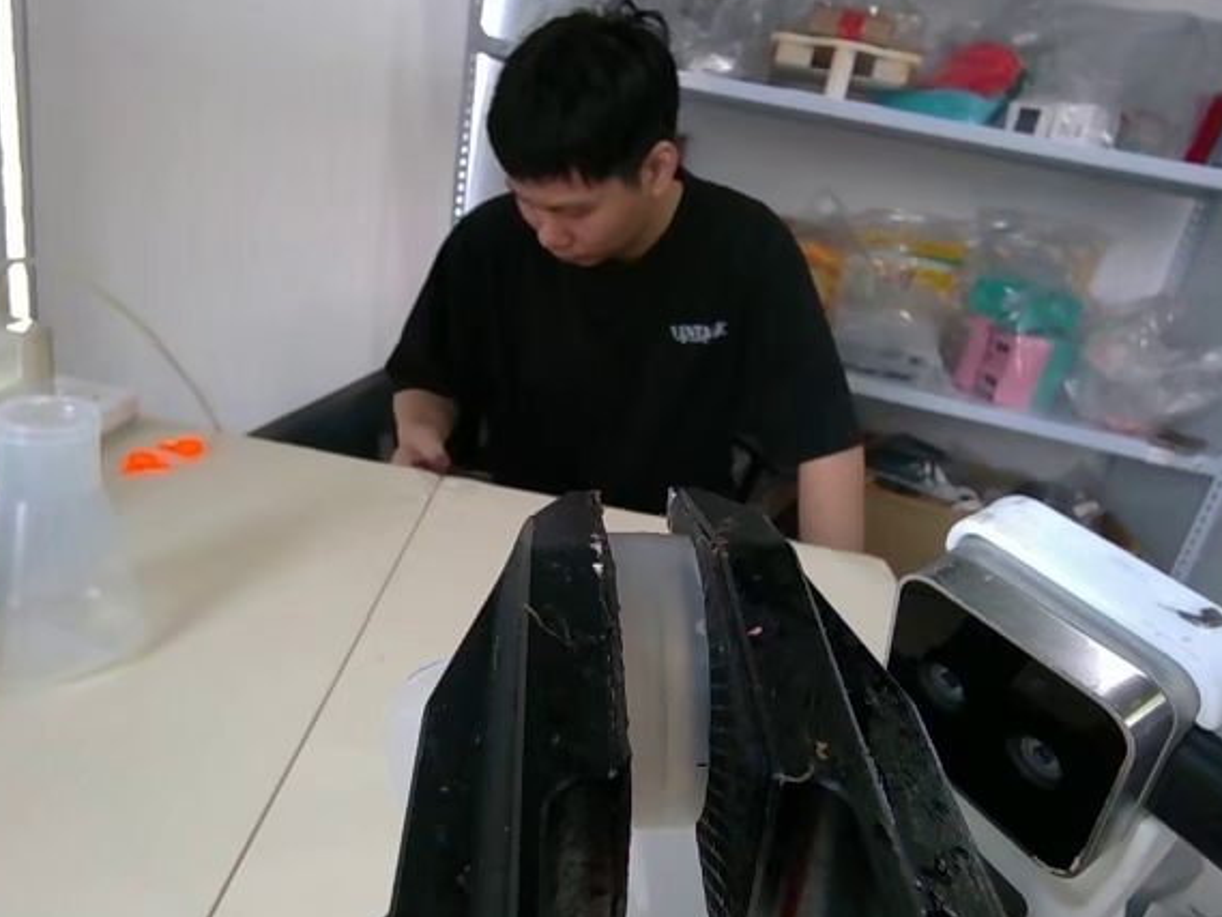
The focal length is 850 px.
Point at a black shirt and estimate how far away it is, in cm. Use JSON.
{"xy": [615, 376], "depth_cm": 100.0}
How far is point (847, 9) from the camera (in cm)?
142.7
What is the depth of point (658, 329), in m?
0.971
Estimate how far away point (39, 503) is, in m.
0.405
